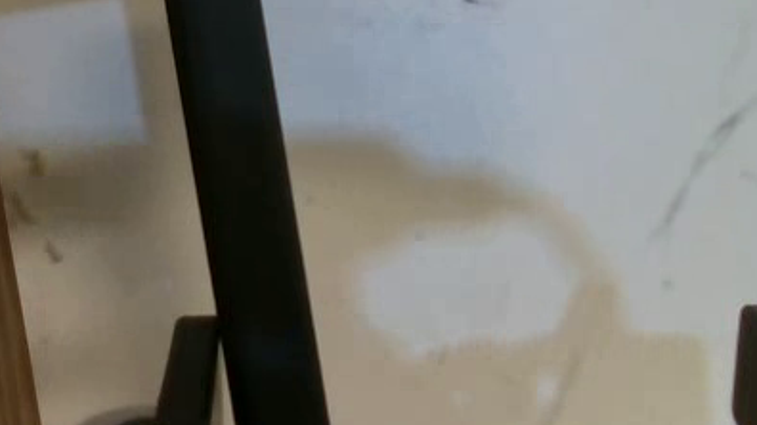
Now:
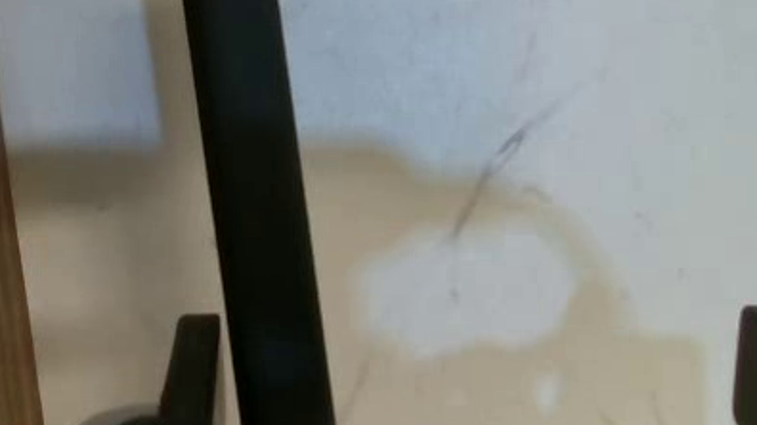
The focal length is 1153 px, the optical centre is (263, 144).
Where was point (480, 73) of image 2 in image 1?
[692, 57]
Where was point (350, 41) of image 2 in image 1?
[559, 27]
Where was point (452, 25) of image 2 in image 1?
[662, 9]
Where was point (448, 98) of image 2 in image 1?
[659, 83]
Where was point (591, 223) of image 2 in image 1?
out of view
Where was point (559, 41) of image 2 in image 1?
out of view
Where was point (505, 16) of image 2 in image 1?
out of view
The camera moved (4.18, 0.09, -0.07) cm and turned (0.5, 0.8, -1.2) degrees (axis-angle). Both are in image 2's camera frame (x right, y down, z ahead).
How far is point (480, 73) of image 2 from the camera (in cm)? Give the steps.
Same point in image 1: (692, 57)
Lens distortion: small
Without the rotation = (692, 57) rotated by (-0.5, -0.8, 1.2) degrees = (675, 76)
Parallax in x = 675 − 480 = 195 px
Pixels from centre = 675 − 263 = 412 px
Depth = (focal length × move right − pixels from centre × move ahead) / parallax = (1153 × 4.18 − 412 × (-0.07)) / 195 = (4819.54 − (-28.84)) / 195 = 4848.38 / 195 = 24.9 cm
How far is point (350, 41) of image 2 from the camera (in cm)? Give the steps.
Same point in image 1: (559, 27)
Lens distortion: small
Without the rotation = (559, 27) rotated by (-0.5, -0.8, 1.2) degrees = (544, 44)
Parallax in x = 544 − 350 = 194 px
Pixels from centre = 544 − 263 = 281 px
Depth = (focal length × move right − pixels from centre × move ahead) / parallax = (1153 × 4.18 − 281 × (-0.07)) / 194 = (4819.54 − (-19.67)) / 194 = 4839.21 / 194 = 24.9 cm
